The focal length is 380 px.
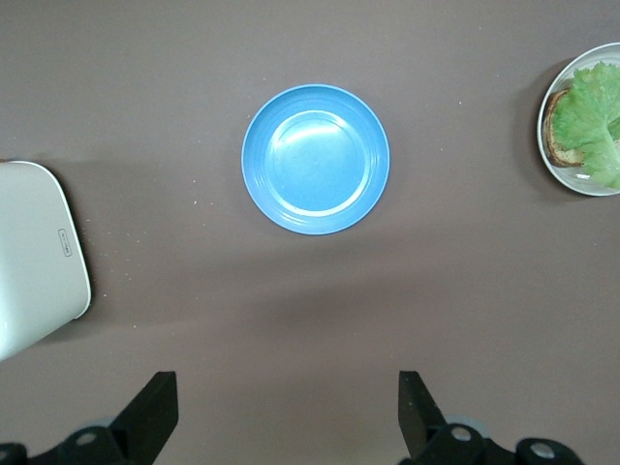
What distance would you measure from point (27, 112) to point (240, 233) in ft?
1.079

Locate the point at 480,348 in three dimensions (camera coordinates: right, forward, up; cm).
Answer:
(26.1, 58.3, -17.5)

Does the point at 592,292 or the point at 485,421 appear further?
the point at 485,421

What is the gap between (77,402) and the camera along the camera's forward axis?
1.934ft

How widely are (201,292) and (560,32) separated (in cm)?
61.4

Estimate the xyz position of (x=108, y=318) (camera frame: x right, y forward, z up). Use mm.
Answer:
(-310, 563, -123)

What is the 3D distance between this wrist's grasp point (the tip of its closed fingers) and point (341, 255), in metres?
0.392

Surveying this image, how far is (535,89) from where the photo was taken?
51.2 centimetres

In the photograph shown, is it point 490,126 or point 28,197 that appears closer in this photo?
point 28,197

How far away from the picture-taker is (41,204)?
0.467 meters

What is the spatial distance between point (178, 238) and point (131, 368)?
224 mm

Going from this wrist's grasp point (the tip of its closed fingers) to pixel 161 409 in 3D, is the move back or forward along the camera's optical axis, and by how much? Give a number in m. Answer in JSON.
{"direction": "back", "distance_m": 0.029}

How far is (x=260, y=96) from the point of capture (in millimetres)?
507

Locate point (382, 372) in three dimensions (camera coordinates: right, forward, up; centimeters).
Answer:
(10.8, 58.8, -21.3)

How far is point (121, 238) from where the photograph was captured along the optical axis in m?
0.540

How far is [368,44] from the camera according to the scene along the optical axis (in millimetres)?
497

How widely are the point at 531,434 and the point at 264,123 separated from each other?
0.650m

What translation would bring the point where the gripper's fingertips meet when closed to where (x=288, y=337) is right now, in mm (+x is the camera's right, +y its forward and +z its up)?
(-28, 410, -92)

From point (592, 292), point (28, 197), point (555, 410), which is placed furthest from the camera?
point (555, 410)

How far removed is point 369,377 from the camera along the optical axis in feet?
1.934

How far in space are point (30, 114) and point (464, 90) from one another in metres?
0.592

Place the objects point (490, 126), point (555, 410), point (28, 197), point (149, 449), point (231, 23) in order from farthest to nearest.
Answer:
point (555, 410) → point (490, 126) → point (231, 23) → point (28, 197) → point (149, 449)

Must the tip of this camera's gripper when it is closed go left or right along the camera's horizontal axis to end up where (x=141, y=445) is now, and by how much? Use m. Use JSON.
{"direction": "left", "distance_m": 0.045}

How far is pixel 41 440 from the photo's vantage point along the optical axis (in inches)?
23.67

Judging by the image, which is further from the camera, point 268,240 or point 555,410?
point 555,410

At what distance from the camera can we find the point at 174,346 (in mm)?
574

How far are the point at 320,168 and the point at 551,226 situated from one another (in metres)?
0.352
